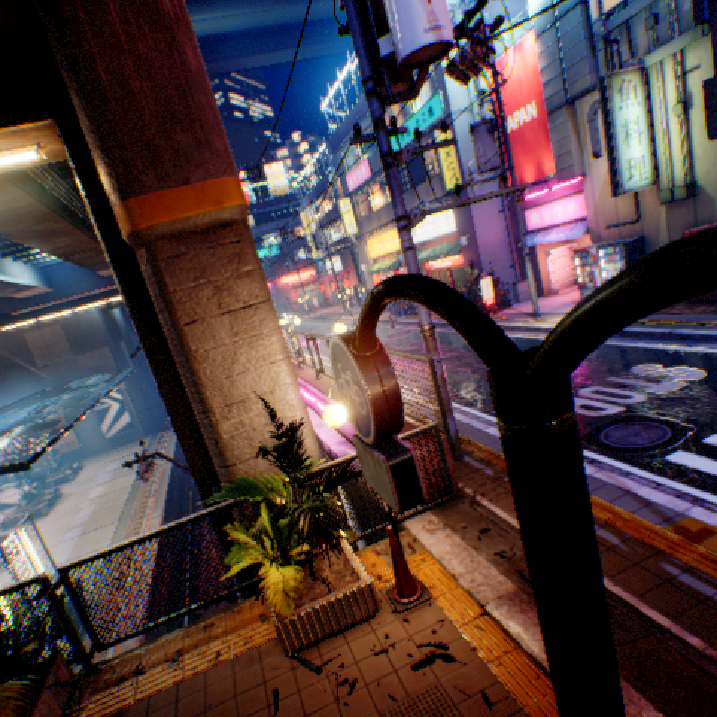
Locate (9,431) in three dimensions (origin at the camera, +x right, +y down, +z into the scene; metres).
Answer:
(-16.12, 3.45, 21.41)

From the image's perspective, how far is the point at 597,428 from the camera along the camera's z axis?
342 inches

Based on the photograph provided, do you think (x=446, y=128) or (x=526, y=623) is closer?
(x=526, y=623)

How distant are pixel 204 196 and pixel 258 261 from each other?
99cm

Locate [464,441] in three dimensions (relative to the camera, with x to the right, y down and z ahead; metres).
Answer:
(2.02, 1.64, 9.10)

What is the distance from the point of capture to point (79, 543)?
24.3 m

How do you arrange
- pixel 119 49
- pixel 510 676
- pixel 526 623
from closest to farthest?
1. pixel 510 676
2. pixel 526 623
3. pixel 119 49

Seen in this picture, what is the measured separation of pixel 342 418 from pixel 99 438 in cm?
4526

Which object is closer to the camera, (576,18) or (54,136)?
(54,136)

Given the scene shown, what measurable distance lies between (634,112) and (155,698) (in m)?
18.2

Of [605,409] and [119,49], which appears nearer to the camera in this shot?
[119,49]

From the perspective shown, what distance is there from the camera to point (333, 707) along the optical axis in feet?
12.8

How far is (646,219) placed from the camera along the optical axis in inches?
648

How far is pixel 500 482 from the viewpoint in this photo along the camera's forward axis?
727 centimetres

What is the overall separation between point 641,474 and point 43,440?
155ft

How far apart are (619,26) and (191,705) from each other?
19.4 m

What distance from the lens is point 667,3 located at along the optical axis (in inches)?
556

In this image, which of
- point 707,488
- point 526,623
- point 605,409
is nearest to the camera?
point 526,623

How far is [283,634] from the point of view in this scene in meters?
4.48

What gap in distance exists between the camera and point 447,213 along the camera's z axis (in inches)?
959

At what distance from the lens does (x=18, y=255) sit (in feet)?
83.1

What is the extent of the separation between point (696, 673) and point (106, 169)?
742cm

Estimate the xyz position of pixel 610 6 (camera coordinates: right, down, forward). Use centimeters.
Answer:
(749, -1040, 1538)
